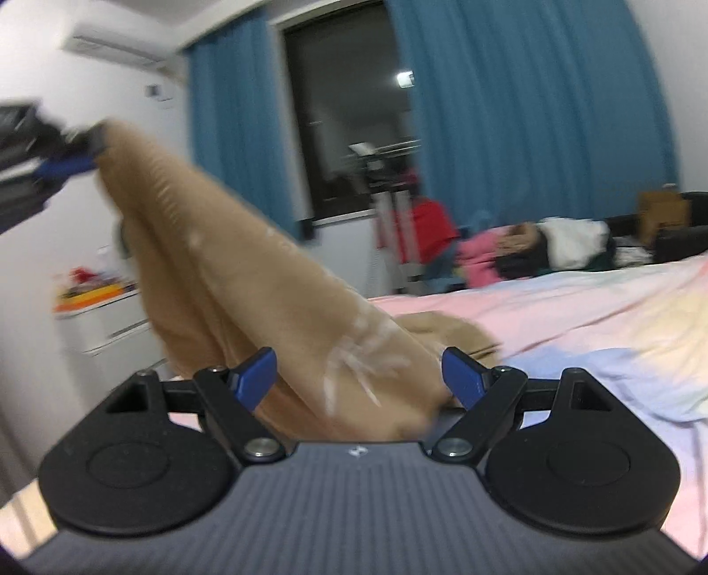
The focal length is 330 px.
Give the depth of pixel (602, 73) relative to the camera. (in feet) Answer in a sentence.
Seen from the camera, pixel (602, 73) lies at a depth of 3.8 feet.
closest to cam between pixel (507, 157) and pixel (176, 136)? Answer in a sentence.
Pixel (507, 157) and pixel (176, 136) differ in depth, and the closer of them is pixel (507, 157).
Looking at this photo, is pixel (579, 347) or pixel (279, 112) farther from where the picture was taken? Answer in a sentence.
Checking pixel (579, 347) against pixel (279, 112), the farther from the camera turns out to be pixel (279, 112).
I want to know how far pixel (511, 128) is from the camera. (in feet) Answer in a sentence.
The estimated depth of pixel (511, 128) from the camera is 4.8 feet.
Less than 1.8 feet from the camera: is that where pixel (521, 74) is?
No.
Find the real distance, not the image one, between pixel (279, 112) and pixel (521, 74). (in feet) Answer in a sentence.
The vector from pixel (279, 112) to pixel (521, 74) has a length of 4.6 feet.
